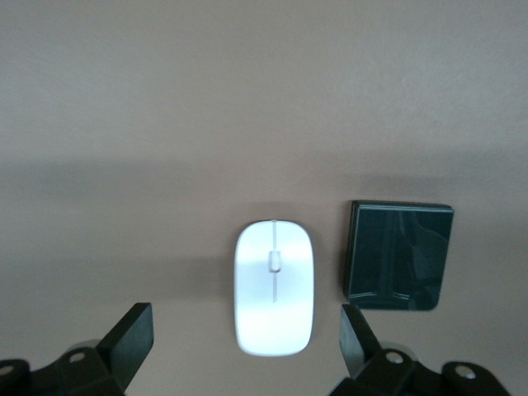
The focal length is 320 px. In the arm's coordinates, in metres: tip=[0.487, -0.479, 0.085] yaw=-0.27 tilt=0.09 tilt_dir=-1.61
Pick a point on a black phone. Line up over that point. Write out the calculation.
Black phone: at (399, 255)
Spot straight below the gripper: (250, 274)
Error right in the picture ≈ 0.109 m
Error up in the picture ≈ 0.008 m
Picture right, in the arm's axes = (cos(yaw), sin(yaw)) = (cos(-0.27), sin(-0.27)) = (0.964, -0.267)
Picture up, in the arm's axes = (-sin(yaw), cos(yaw)) = (0.267, 0.964)
Move = error right * picture right + error up * picture up = 0.109 * (0.964, -0.267) + 0.008 * (0.267, 0.964) = (0.107, -0.021) m
Target = tip + move = (0.487, -0.479) + (0.107, -0.021) = (0.594, -0.500) m
Distance to move = sqrt(0.107^2 + (-0.021)^2) = 0.109 m
Lined up before the move (within 0.02 m)? 0.109 >= 0.02, so no
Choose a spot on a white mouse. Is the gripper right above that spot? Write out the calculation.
White mouse: at (274, 286)
Spot straight below the gripper: (250, 274)
Error right in the picture ≈ 0.017 m
Error up in the picture ≈ -0.010 m
Picture right, in the arm's axes = (cos(yaw), sin(yaw)) = (cos(-0.27), sin(-0.27)) = (0.964, -0.267)
Picture up, in the arm's axes = (-sin(yaw), cos(yaw)) = (0.267, 0.964)
Move = error right * picture right + error up * picture up = 0.017 * (0.964, -0.267) + (-0.010) * (0.267, 0.964) = (0.014, -0.014) m
Target = tip + move = (0.487, -0.479) + (0.014, -0.014) = (0.501, -0.493) m
Distance to move = sqrt(0.014^2 + (-0.014)^2) = 0.01980 m
Lined up (within 0.02 m)? 0.01980 < 0.02, so yes
